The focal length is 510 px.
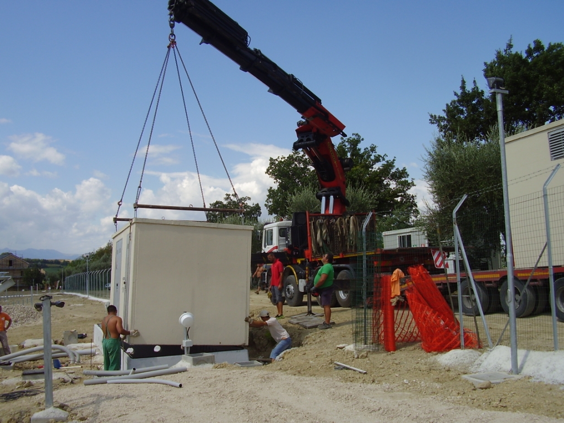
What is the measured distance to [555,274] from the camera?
10.1m

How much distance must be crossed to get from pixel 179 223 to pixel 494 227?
20.6 feet

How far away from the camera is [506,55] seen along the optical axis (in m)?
27.7

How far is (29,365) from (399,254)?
885 centimetres

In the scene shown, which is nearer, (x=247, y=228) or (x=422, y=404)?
(x=422, y=404)

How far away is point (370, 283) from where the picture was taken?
8891 mm

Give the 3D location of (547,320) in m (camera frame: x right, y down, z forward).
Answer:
(5.11, 2.10, 9.79)

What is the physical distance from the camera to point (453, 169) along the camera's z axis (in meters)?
21.3

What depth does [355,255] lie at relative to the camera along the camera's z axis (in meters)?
13.9

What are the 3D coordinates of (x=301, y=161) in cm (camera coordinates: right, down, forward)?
(160, -413, 4166)

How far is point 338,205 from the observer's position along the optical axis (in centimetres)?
1620

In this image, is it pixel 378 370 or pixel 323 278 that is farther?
pixel 323 278

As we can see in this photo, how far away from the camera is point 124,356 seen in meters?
8.91

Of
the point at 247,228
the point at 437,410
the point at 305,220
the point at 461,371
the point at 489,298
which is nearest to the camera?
the point at 437,410

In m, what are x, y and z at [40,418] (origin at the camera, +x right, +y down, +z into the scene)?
(-2.33, 2.00, 4.91)

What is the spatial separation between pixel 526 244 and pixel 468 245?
1145mm

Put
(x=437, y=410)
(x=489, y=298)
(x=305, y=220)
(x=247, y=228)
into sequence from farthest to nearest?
(x=305, y=220) → (x=489, y=298) → (x=247, y=228) → (x=437, y=410)

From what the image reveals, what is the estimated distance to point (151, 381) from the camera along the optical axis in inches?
248

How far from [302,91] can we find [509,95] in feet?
52.8

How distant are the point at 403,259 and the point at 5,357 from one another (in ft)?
30.2

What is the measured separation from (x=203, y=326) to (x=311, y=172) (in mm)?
32724

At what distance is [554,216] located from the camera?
33.8 ft

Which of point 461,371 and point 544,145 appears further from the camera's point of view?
point 544,145
